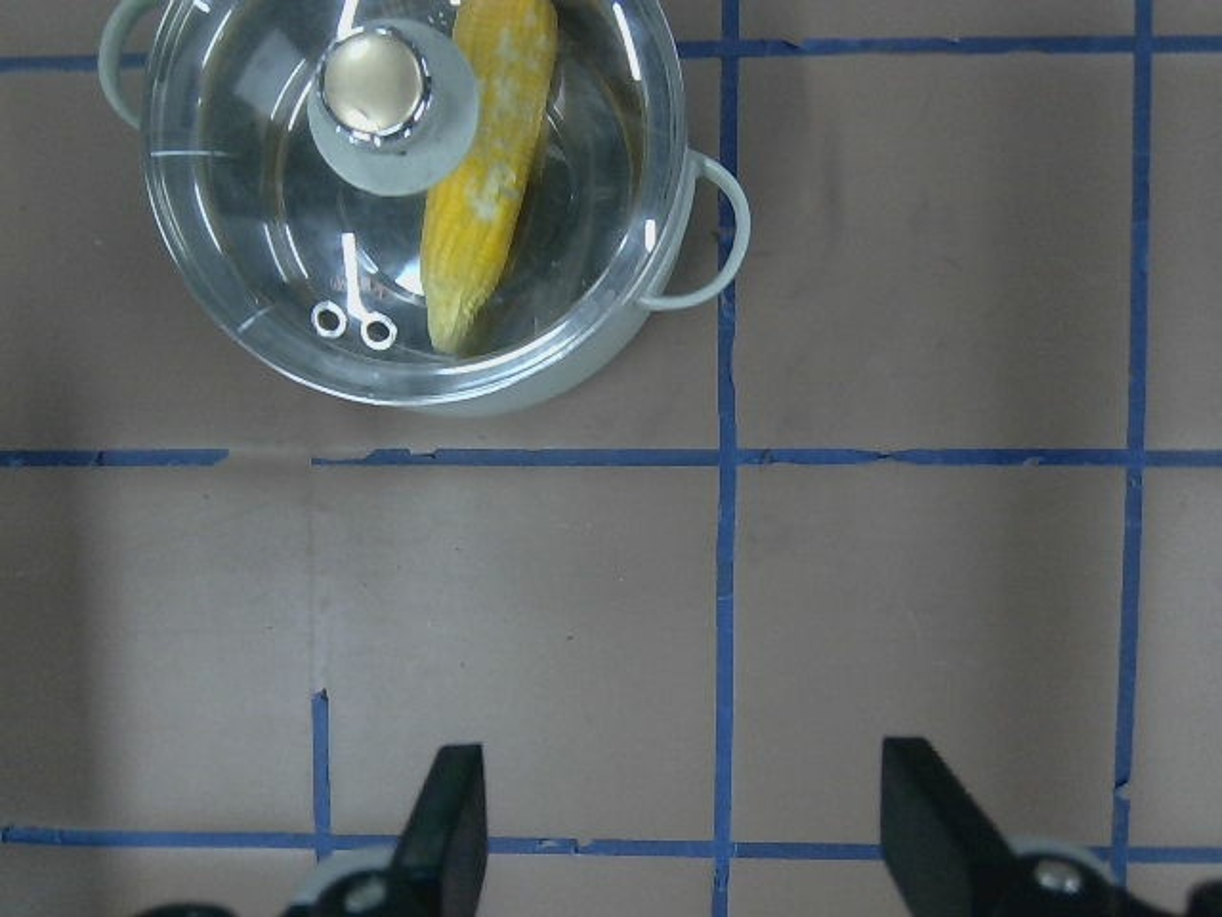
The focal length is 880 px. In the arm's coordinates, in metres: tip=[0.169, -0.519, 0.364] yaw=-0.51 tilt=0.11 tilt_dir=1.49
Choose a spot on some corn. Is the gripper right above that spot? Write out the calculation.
Corn: pixel (506, 37)
Spot straight below the gripper: (667, 558)
Gap right in the picture ≈ -0.074 m
Gap up in the picture ≈ 0.265 m
Picture right, in the arm's axes = (cos(yaw), sin(yaw)) = (cos(-0.51), sin(-0.51)) = (0.873, -0.488)
Picture up, in the arm's axes = (-sin(yaw), cos(yaw)) = (0.488, 0.873)
Move = gap right * picture right + gap up * picture up = -0.074 * (0.873, -0.488) + 0.265 * (0.488, 0.873) = (0.065, 0.267) m
Goal = tip + move = (0.169, -0.519) + (0.065, 0.267) = (0.234, -0.252) m
Distance to move = sqrt(0.065^2 + 0.267^2) = 0.275 m
Lined up (within 0.02 m)? 0.275 >= 0.02, so no
